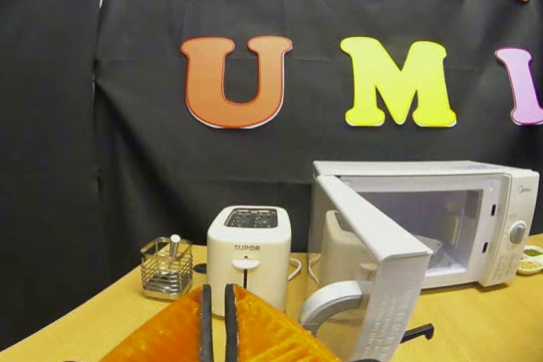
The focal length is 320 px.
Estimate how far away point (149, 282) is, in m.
0.455
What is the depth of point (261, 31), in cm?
83.7
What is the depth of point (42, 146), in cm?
68.1
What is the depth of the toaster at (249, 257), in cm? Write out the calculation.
Actual span ≈ 10.9 cm
Endpoints: (207, 255), (289, 259)
Apparent span = √((289 − 207)² + (259 − 255)²) = 82 px
Depth = focal length × actual span ÷ apparent span = 320 × 10.9 ÷ 82 = 42.5 cm
